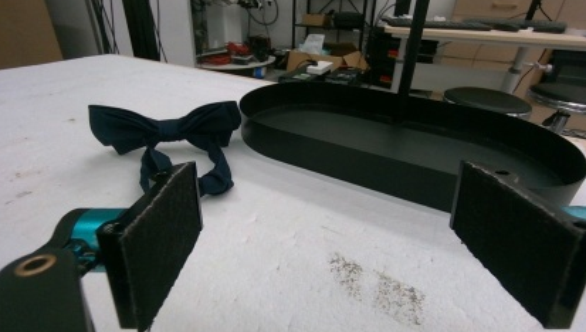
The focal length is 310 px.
[request] Along the viewing direction, how far away is point column 329, row 145?
[reply] 23.6 centimeters.
[request] For this image, is the camera closer to point column 206, row 102 or not, when compared with point column 527, row 141?
[reply] No.
[request] depth of point column 507, row 254
[reply] 7.7 centimeters.
[request] what is distance between point column 329, row 145 and point column 17, row 301
[reply] 20.4 centimeters.
[request] Report the depth value at point column 17, row 301.
[reply] 4.8 centimeters.
[request] Based on this photo, what's the distance between point column 352, row 56 and point column 206, row 102?
[reply] 249.4 centimeters.
[request] Quick sanity check: point column 352, row 56 more than 100 centimeters out from the camera?
[reply] Yes.
[request] i need the depth for point column 183, row 214
[reply] 8.7 centimeters.
